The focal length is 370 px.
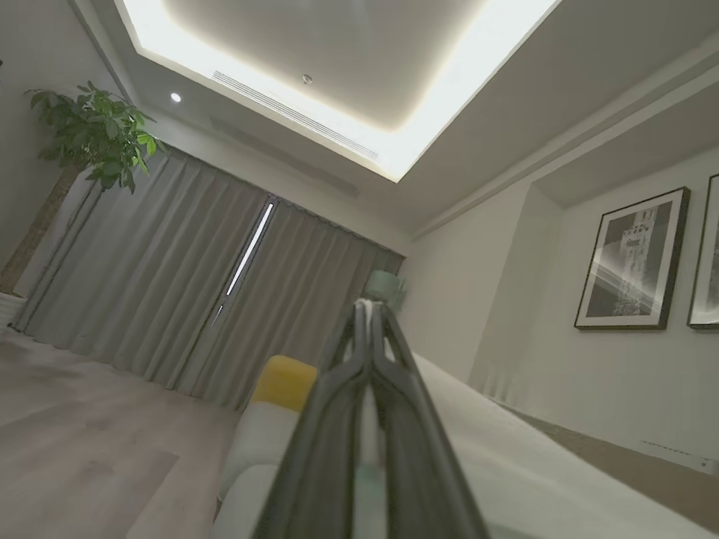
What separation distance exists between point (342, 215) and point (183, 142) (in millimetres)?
1647

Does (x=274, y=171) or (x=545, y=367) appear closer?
(x=545, y=367)

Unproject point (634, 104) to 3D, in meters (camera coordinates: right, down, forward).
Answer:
(1.168, -0.704, 1.525)

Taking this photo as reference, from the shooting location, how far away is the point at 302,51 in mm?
2455

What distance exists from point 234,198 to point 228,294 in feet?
3.099

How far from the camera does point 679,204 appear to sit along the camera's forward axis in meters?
1.410

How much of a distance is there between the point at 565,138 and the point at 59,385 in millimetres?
3270

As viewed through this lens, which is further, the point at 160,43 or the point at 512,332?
the point at 160,43

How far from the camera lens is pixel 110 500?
1.302 metres

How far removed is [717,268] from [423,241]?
8.195ft

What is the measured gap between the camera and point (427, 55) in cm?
209.2

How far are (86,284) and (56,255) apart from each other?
0.346 meters

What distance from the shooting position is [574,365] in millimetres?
1589

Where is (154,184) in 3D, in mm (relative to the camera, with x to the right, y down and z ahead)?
(-1904, -791, 3423)

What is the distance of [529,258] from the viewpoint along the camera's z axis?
203.9cm

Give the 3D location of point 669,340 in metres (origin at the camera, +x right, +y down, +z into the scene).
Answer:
(1.108, 0.252, 1.250)

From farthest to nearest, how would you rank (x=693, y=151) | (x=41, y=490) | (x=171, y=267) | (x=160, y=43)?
(x=171, y=267) → (x=160, y=43) → (x=693, y=151) → (x=41, y=490)

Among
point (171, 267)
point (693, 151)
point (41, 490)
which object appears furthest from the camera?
point (171, 267)

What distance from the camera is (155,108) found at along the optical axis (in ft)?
11.479

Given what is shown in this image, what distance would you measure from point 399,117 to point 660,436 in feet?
7.706

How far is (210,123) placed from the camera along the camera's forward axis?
347.9cm

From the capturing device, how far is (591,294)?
64.79 inches

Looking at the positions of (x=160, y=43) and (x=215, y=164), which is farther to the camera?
(x=215, y=164)
